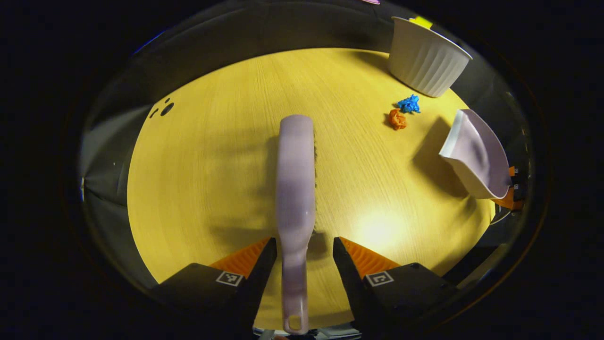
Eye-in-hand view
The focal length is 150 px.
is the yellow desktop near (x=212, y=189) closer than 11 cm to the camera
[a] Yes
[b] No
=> [b] No
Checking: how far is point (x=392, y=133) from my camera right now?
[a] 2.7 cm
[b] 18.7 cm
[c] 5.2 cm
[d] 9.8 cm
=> [b] 18.7 cm
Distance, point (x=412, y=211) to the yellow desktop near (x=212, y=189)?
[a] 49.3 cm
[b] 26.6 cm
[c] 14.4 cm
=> [b] 26.6 cm
